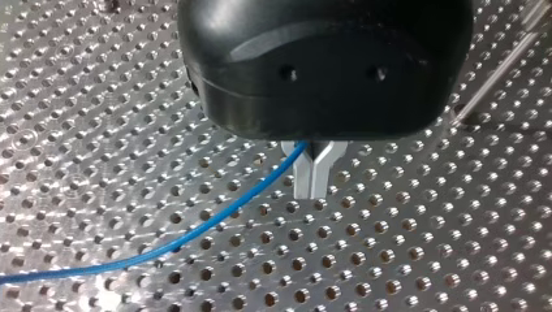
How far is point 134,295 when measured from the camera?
25.3cm

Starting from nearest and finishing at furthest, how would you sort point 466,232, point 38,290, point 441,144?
point 38,290, point 466,232, point 441,144

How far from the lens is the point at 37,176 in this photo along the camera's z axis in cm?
28.5

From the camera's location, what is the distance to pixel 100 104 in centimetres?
30.8

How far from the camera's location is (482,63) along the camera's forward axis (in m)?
0.337

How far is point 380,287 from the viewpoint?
0.854 ft

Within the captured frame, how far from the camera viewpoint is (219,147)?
0.298 meters

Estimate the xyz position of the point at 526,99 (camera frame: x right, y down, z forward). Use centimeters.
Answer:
(20.2, -5.3, 32.4)

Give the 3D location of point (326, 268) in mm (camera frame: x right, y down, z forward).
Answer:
(31, 69, 264)

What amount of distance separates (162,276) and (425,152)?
0.683 feet

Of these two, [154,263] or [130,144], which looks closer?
[154,263]

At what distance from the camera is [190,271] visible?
26.0cm

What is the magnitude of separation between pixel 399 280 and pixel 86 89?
0.898 feet

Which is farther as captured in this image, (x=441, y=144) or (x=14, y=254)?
(x=441, y=144)

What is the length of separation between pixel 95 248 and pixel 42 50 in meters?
0.177

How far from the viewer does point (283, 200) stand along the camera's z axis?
28.1 cm

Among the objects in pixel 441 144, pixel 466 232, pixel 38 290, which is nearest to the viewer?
pixel 38 290

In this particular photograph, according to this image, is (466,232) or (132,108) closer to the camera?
(466,232)

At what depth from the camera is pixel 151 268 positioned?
0.260m

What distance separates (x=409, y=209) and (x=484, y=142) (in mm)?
86

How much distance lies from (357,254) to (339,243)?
1.4 cm

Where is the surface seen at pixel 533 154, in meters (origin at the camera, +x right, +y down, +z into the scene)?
(0.194, -0.008, 0.304)
